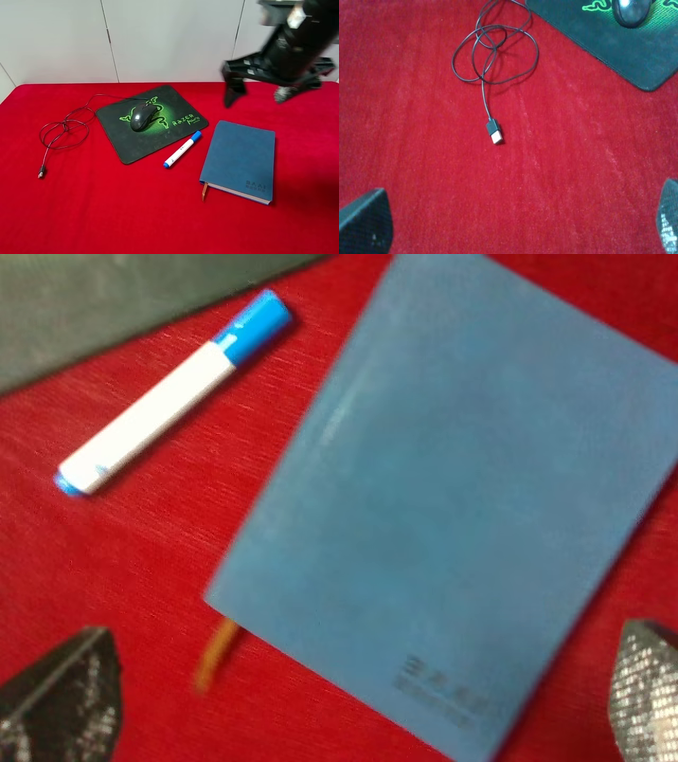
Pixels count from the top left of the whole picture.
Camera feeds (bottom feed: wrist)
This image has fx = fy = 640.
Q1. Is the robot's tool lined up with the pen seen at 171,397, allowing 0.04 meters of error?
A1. No

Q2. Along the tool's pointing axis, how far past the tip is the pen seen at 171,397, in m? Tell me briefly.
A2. 0.216 meters.

